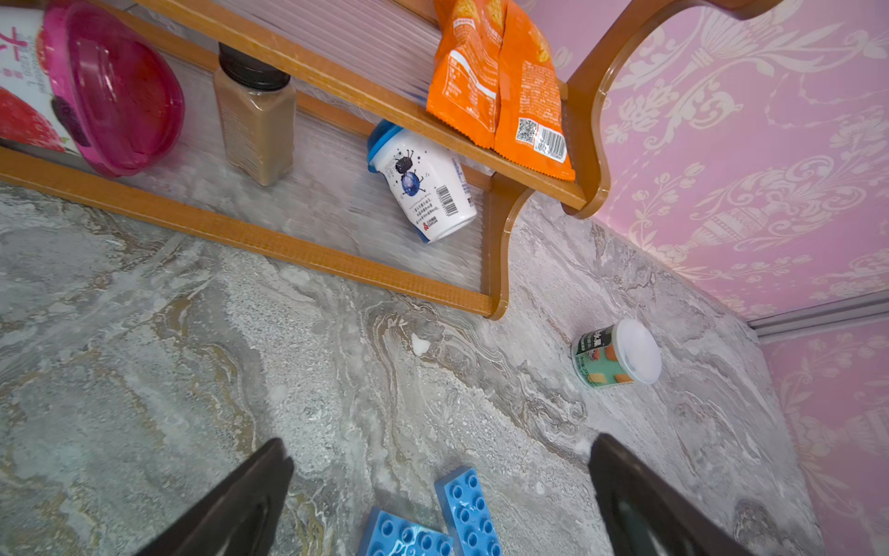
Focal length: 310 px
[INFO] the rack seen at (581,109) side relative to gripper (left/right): Right.
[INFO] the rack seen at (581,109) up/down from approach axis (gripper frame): Up: 8.5 cm.
